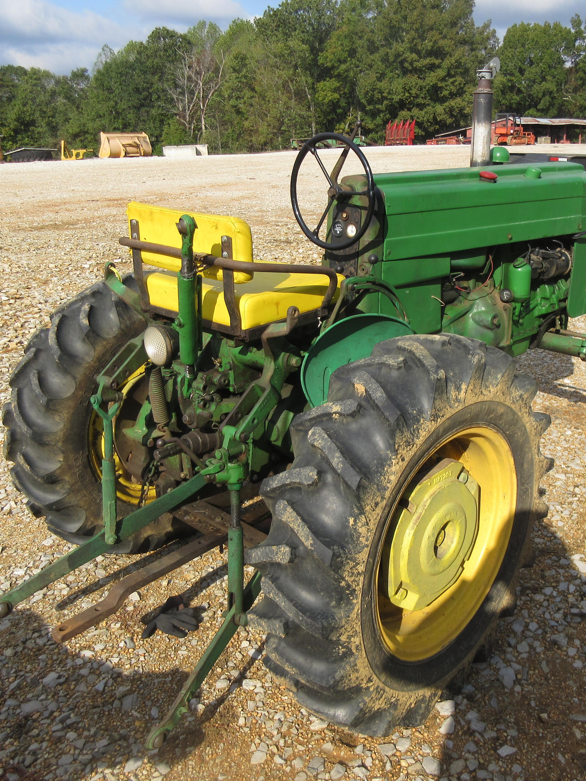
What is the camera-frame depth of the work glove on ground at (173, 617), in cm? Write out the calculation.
Edges: (144, 629), (197, 628)
Physical size across the view ≈ 21.6 cm
Size in the image = sqrt((197 - 144)^2 + (629 - 628)^2) = 53 px
Focal length ≈ 660 px
Depth = focal length * physical size / size in the image = 660 * 21.6 / 53 = 269.0 cm
